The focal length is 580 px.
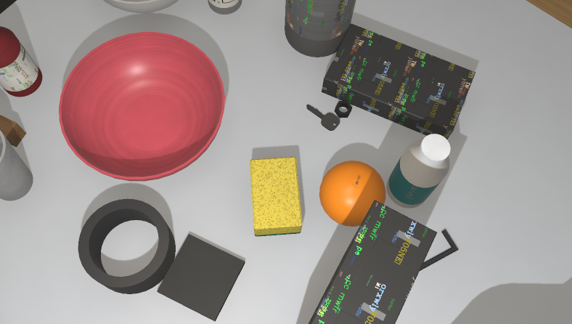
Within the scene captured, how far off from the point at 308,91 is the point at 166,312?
12.90 inches

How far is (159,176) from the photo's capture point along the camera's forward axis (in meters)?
0.650

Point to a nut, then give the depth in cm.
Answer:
[342, 104], 74.7 cm

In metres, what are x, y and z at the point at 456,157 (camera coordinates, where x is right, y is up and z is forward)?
(0.215, 0.006, 0.730)

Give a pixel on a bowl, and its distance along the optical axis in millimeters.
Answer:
(141, 106), 741 millimeters

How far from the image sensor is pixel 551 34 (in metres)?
0.801

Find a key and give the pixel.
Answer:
(326, 118)

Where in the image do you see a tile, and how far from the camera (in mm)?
(201, 277), 658 mm

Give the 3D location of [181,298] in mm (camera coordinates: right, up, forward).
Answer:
(-118, -154, 649)

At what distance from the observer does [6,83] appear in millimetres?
711

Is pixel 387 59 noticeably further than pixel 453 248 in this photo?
Yes

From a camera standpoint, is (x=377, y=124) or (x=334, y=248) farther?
(x=377, y=124)

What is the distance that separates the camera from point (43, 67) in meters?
0.762

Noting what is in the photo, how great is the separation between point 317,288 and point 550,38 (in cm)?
47.5

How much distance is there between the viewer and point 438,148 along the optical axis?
0.591 metres

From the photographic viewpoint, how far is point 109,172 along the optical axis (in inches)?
26.32

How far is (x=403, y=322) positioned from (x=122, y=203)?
0.345 meters

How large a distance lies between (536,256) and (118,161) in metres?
0.514

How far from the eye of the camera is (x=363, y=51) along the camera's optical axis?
0.739 m

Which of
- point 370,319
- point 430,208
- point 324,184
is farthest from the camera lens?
point 430,208

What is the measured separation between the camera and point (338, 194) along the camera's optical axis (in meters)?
0.640
